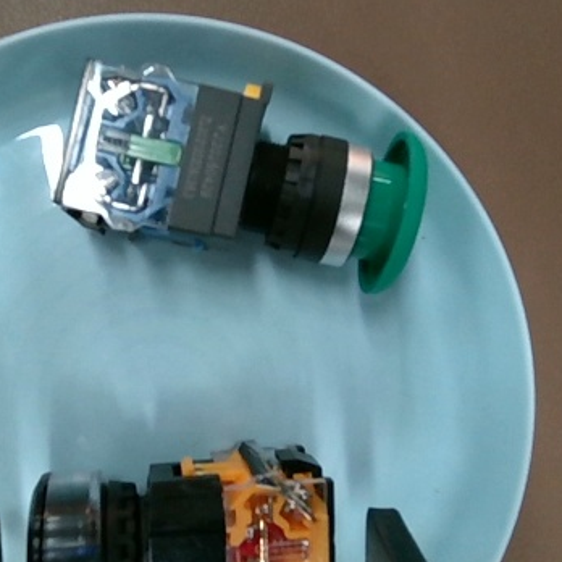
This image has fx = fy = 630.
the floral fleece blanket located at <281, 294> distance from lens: Not in frame
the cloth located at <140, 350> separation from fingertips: Not found
